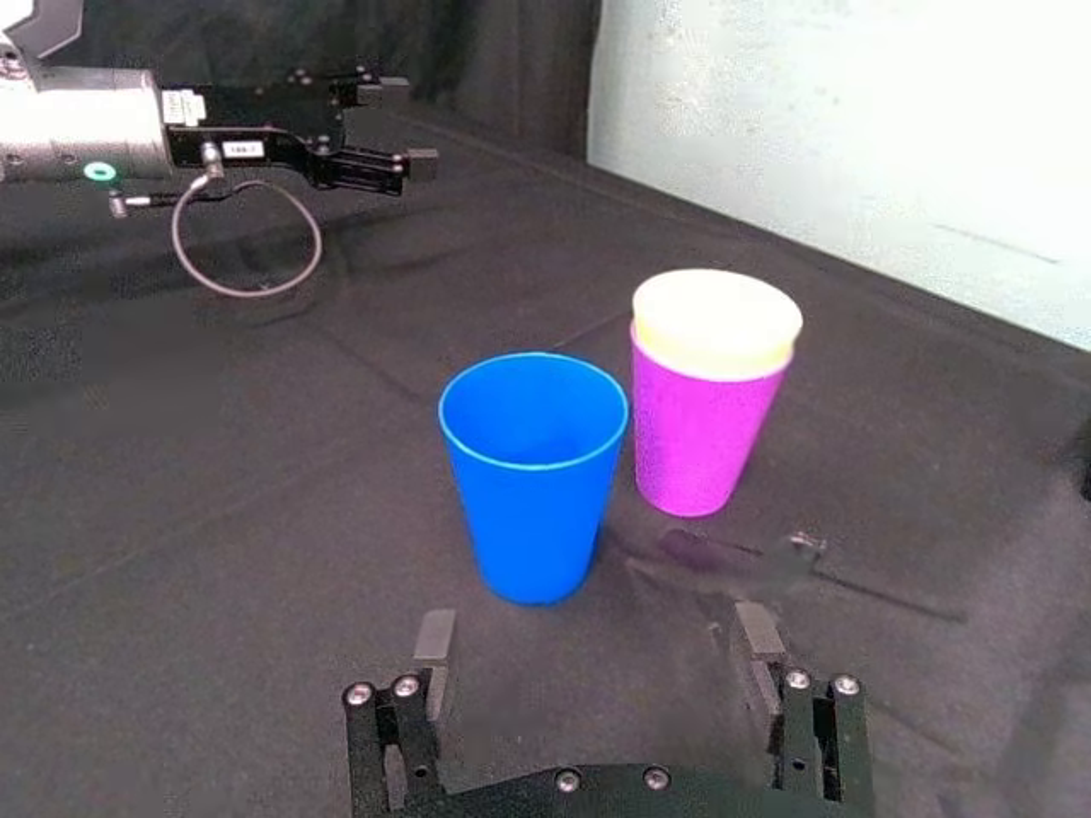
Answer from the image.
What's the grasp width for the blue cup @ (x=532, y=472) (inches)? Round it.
~2 in
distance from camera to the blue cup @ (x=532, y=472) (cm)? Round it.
~20 cm
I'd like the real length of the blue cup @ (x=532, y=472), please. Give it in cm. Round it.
~9 cm
